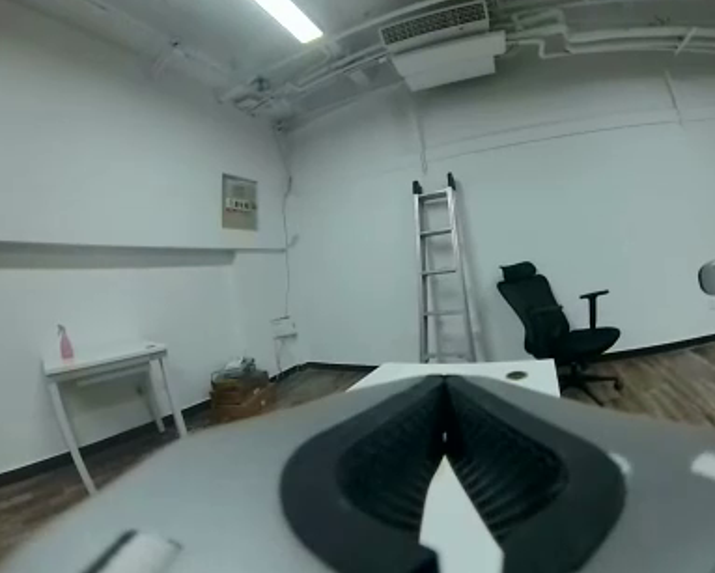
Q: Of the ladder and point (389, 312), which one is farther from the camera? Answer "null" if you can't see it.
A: point (389, 312)
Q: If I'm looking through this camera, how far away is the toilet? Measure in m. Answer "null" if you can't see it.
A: null
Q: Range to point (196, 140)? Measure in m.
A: 2.13
